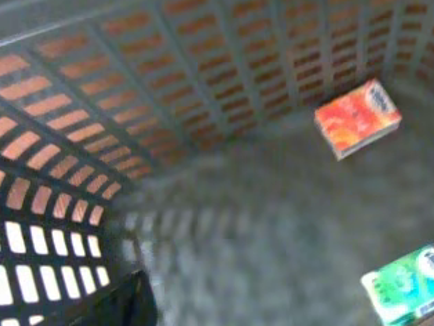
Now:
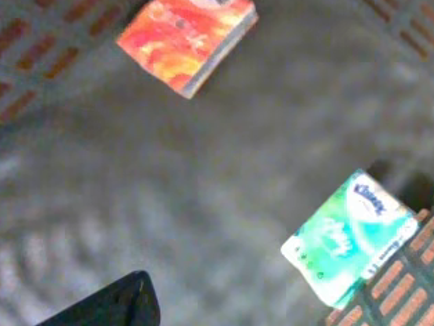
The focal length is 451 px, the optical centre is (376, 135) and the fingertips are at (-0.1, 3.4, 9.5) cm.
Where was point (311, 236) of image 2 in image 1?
[387, 275]
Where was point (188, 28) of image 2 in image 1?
[359, 117]
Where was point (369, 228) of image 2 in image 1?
[429, 281]
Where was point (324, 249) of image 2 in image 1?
[394, 285]
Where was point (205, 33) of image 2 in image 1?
[368, 124]
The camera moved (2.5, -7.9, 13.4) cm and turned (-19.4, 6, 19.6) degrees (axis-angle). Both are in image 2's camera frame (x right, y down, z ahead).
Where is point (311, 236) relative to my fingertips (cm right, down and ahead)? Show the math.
Same point in image 1: (387, 275)
Lens distortion: small
Corrected for the turn = (387, 275) rotated by (19.4, -6, -19.6) degrees = (360, 117)
Disparity in y = 117 - 236 = -119 px
Pixels from centre = 117 - 135 = -18 px
Depth = (focal length · move down - pixels from centre · move ahead) / disparity = (451 · (-7.9) - (-18) · 13.4) / (-119) = (-3562.9 - (-241.2)) / (-119) = -3321.7 / (-119) = 27.9 cm
Right of the camera = (x - centre x) · depth / focal length = (311 - 376) · 27.9 / 451 = -4.0 cm
Down from the camera = (y - centre y) · depth / focal length = (236 - 135) · 27.9 / 451 = 6.2 cm
Offset = (right, down, depth) - fingertips = (-4.0, 6.2, 27.9) - (-0.1, 3.4, 9.5) = (-3.9, 2.8, 18.4) cm
Is that point where the fingertips would close? no
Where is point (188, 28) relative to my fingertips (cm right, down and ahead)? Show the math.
Same point in image 1: (359, 117)
Lens distortion: small
Corrected for the turn = (359, 117) rotated by (19.4, -6, -19.6) degrees = (276, -26)
Disparity in x = 276 - 188 = 88 px
Pixels from centre = 276 - 376 = -100 px
Depth = (focal length · move right - pixels from centre · move ahead) / disparity = (451 · 2.5 - (-100) · 13.4) / 88 = (1127.5 - (-1340)) / 88 = 2467.5 / 88 = 28.0 cm
Right of the camera = (x - centre x) · depth / focal length = (188 - 376) · 28.0 / 451 = -11.7 cm
Down from the camera = (y - centre y) · depth / focal length = (28 - 135) · 28.0 / 451 = -6.6 cm
Offset = (right, down, depth) - fingertips = (-11.7, -6.6, 28.0) - (-0.1, 3.4, 9.5) = (-11.6, -10.0, 18.5) cm
Is that point where the fingertips would close? no
